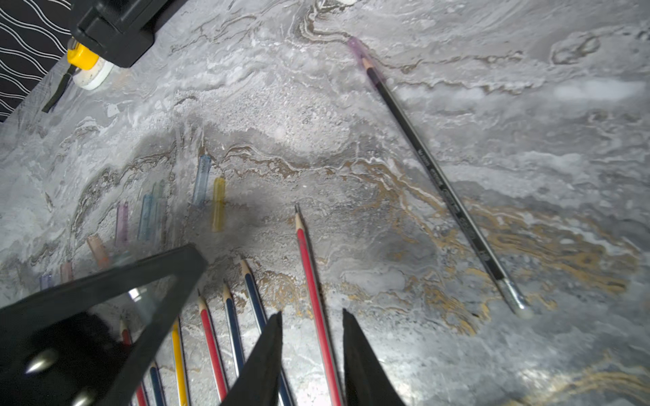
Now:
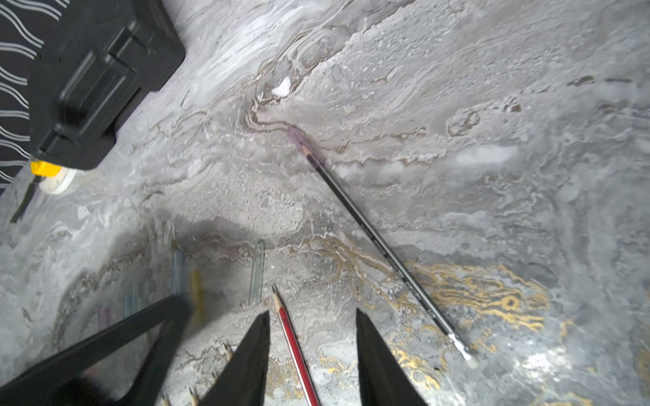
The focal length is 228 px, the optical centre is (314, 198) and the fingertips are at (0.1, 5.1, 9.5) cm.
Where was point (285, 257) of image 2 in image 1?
[320, 178]
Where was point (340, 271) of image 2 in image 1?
[381, 199]
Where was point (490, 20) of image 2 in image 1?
out of view
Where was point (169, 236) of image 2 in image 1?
[197, 142]
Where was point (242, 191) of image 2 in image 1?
[283, 104]
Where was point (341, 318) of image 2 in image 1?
[372, 247]
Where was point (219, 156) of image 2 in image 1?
[263, 65]
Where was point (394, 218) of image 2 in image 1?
[459, 150]
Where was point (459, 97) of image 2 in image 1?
[578, 18]
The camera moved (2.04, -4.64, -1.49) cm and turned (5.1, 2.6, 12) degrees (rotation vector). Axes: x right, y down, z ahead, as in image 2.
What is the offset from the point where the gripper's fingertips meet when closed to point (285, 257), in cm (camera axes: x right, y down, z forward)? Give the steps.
Same point in image 1: (320, 178)
Lens distortion: small, but non-square pixels can throw off triangulation
Estimated depth ≈ 19.7 cm
Right of the camera ≈ -2.5 cm
Down from the camera ≈ 4.7 cm
From the fingertips = (right, down, depth) − fingertips = (-2.5, 4.7, 19.7) − (0.1, 5.1, 9.5) = (-2.6, -0.4, 10.2) cm
If I closed now, would that point be between the fingertips? no
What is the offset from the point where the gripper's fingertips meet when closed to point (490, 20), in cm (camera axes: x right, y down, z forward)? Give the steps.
Same point in image 1: out of view, so can't triangulate
Estimated depth ≈ 16.2 cm
Right of the camera ≈ 12.6 cm
Down from the camera ≈ -11.9 cm
From the fingertips = (right, down, depth) − fingertips = (12.6, -11.9, 16.2) − (0.1, 5.1, 9.5) = (12.5, -17.0, 6.7) cm
If I closed now, would that point be between the fingertips? no
